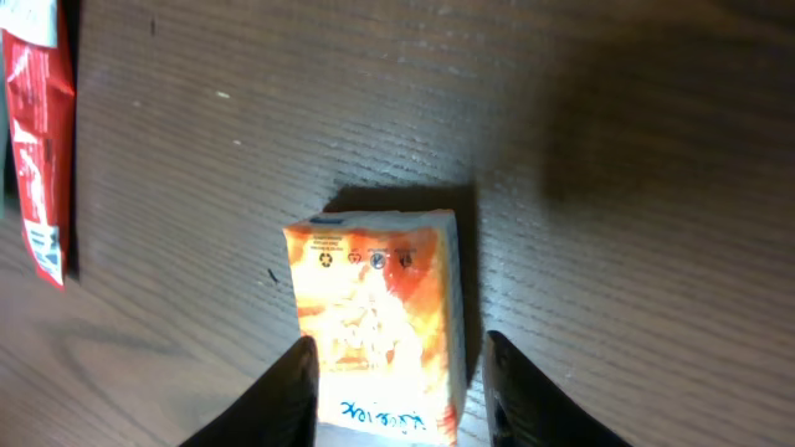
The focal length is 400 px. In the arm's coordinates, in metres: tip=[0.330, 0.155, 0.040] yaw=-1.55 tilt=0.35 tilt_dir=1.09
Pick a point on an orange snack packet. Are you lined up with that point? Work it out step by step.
Orange snack packet: pixel (374, 260)
Spot straight below the gripper: (417, 324)
Error right in the picture ≈ -0.013 m
Error up in the picture ≈ 0.018 m
Picture right, in the arm's axes = (cos(yaw), sin(yaw)) = (cos(-1.55), sin(-1.55)) = (0.021, -1.000)
Picture up, in the arm's axes = (-sin(yaw), cos(yaw)) = (1.000, 0.021)
Move = error right × picture right + error up × picture up = -0.013 × (0.021, -1.000) + 0.018 × (1.000, 0.021) = (0.018, 0.013) m
Goal = tip + move = (0.330, 0.155) + (0.018, 0.013) = (0.348, 0.168) m
Length of the move = √(0.018² + 0.013²) = 0.022 m
Lined up (within 0.02 m)? 0.022 ≥ 0.02, so no
